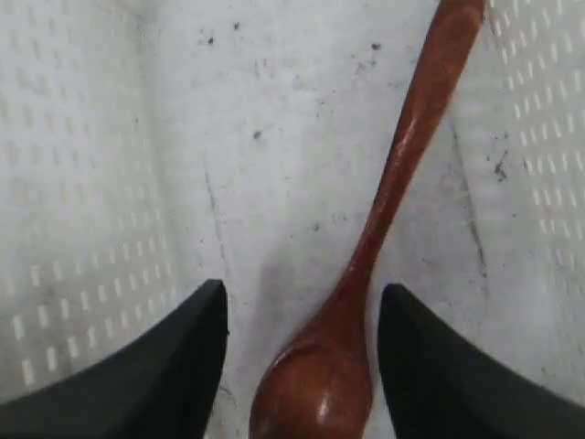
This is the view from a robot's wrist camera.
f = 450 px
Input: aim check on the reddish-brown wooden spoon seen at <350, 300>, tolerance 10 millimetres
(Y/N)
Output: N
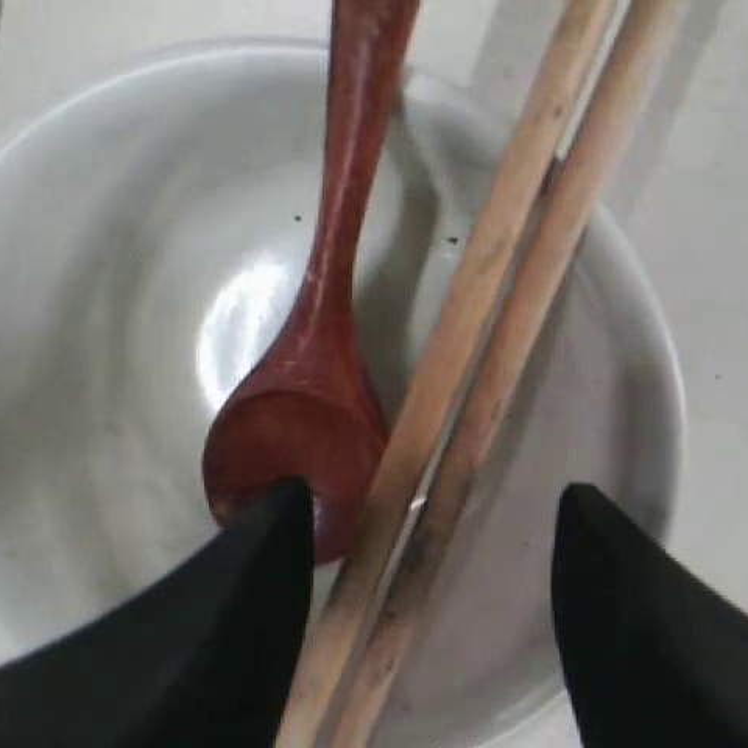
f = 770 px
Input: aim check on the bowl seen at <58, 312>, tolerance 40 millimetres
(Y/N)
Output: N
